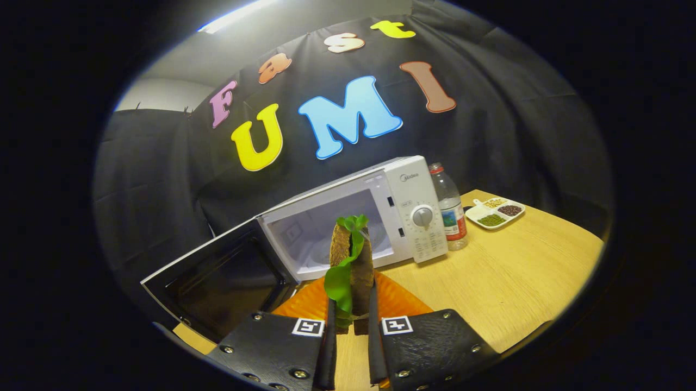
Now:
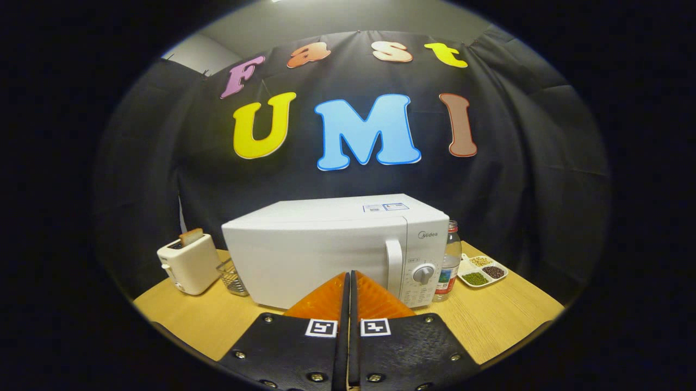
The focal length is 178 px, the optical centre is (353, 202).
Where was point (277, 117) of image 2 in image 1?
[269, 128]
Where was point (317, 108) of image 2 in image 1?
[300, 110]
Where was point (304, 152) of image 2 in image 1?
[303, 149]
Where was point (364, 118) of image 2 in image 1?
[342, 105]
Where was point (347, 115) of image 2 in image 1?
[327, 107]
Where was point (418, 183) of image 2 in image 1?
[409, 146]
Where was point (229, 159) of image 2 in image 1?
[241, 176]
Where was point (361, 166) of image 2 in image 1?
[354, 145]
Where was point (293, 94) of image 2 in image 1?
[276, 105]
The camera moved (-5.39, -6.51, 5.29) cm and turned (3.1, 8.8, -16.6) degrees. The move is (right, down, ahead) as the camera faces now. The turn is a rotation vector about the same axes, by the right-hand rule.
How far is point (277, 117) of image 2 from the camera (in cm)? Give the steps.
In image 1: (269, 128)
Lens distortion: too large to triangulate
Estimated depth ≈ 56.2 cm
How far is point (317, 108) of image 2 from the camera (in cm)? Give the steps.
In image 1: (300, 110)
Lens distortion: too large to triangulate
Estimated depth ≈ 55.1 cm
